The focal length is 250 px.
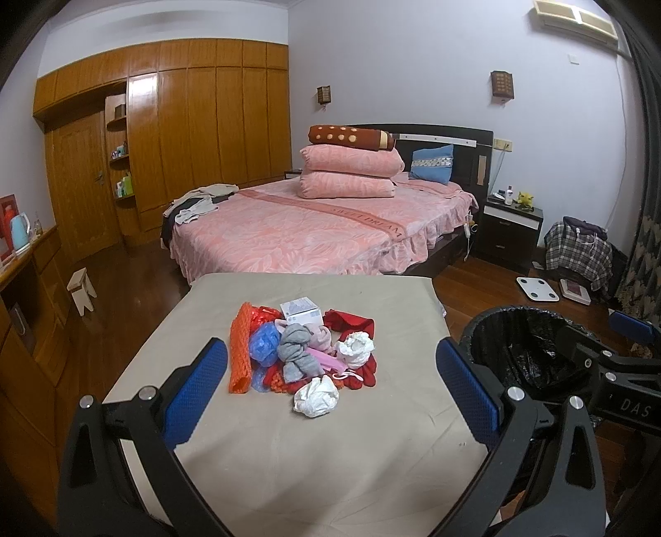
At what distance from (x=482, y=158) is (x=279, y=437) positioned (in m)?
2.312

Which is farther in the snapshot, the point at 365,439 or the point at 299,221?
the point at 299,221

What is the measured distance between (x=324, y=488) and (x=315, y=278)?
0.464m

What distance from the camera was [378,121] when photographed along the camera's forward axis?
2383mm

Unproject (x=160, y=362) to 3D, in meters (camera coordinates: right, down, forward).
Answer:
(-0.312, 0.165, 0.360)

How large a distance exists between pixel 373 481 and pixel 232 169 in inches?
138.50

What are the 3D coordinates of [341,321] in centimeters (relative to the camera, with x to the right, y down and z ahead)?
(1.5, 8.3, 41.8)

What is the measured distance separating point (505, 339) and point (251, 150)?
355.2cm

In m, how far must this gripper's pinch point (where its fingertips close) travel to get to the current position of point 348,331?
0.293

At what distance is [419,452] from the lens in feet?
0.776

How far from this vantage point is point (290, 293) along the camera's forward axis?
0.560 meters

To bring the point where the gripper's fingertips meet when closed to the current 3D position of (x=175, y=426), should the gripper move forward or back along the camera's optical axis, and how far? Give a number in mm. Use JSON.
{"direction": "back", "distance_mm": 71}

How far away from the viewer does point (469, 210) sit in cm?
174.0

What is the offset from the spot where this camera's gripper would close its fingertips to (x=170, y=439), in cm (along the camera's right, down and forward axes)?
(-5.0, 1.8, -7.6)

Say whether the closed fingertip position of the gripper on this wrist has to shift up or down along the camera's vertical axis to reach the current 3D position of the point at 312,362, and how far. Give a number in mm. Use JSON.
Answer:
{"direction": "down", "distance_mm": 87}

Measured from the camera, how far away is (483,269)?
1.642m

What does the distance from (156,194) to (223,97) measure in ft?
4.905

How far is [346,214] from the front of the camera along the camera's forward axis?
49.26 inches

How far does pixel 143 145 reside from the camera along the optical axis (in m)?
2.017

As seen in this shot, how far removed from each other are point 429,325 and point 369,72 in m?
2.905

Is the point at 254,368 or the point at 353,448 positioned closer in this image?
the point at 353,448

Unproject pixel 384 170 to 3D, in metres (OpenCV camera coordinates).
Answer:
(0.322, -0.629, 1.469)

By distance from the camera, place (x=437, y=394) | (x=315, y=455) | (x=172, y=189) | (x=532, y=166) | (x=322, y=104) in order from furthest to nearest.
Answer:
(x=322, y=104) > (x=172, y=189) > (x=532, y=166) > (x=437, y=394) > (x=315, y=455)

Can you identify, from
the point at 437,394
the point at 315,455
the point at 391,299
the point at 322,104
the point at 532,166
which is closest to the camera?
the point at 315,455

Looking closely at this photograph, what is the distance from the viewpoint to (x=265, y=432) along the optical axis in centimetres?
27.1

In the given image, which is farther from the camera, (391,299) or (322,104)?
(322,104)

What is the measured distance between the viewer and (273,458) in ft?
0.779
